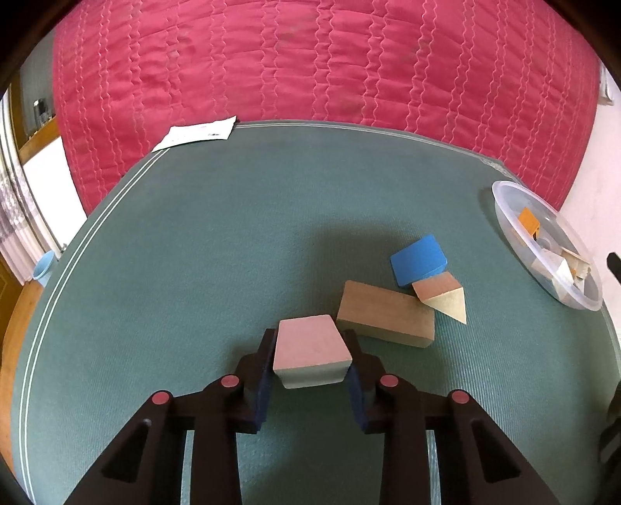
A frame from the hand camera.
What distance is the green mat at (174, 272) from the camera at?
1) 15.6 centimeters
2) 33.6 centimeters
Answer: 1)
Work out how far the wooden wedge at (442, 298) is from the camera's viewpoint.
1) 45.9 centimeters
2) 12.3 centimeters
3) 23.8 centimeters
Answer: 2)
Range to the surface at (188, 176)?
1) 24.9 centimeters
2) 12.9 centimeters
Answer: 1)
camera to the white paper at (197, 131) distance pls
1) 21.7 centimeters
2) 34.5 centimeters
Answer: 2)
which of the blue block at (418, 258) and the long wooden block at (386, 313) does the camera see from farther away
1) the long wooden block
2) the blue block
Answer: 2)
